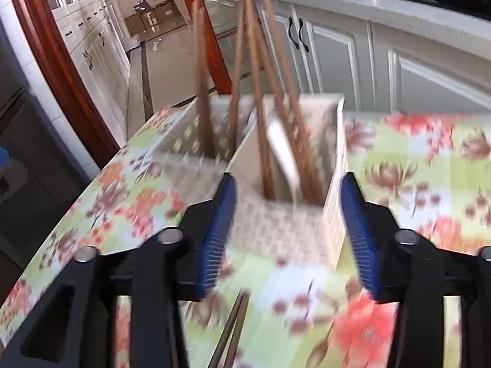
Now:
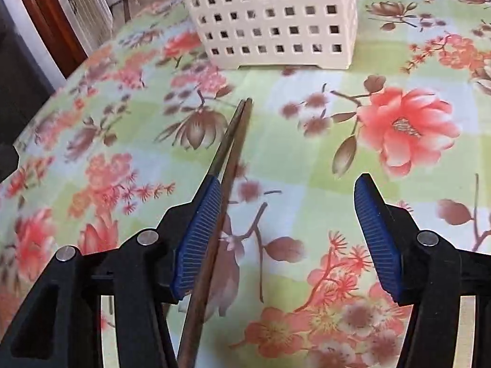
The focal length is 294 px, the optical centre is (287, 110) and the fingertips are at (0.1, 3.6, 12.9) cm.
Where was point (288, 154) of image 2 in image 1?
[275, 348]
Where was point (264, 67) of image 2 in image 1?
[261, 251]
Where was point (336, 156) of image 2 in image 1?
[310, 355]
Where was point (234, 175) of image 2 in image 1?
[233, 358]
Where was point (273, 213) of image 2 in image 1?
out of view
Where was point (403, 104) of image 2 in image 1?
[374, 315]
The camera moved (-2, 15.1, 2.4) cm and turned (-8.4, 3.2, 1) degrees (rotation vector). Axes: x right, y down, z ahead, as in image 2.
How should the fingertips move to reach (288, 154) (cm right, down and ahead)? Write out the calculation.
In image 1: (275, 348)
Lens distortion: too large to triangulate
Depth ≈ 20.0 cm
Right of the camera = (x − centre x) × depth / focal length = (288 − 287) × 20.0 / 294 = 0.1 cm
Down from the camera = (y − centre y) × depth / focal length = (154 − 110) × 20.0 / 294 = 3.0 cm
From the fingertips = (right, down, depth) − fingertips = (0.1, 3.0, 20.0) − (0.1, 3.6, 12.9) = (0.0, -0.6, 7.1) cm
Between the fingers? no
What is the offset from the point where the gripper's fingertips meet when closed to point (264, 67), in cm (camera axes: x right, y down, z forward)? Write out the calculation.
In image 1: (261, 251)
Lens distortion: too large to triangulate
Depth ≈ 28.2 cm
Right of the camera = (x − centre x) × depth / focal length = (264 − 287) × 28.2 / 294 = -2.2 cm
Down from the camera = (y − centre y) × depth / focal length = (67 − 110) × 28.2 / 294 = -4.1 cm
From the fingertips = (right, down, depth) − fingertips = (-2.2, -4.1, 28.2) − (0.1, 3.6, 12.9) = (-2.3, -7.7, 15.3) cm
Between the fingers? no
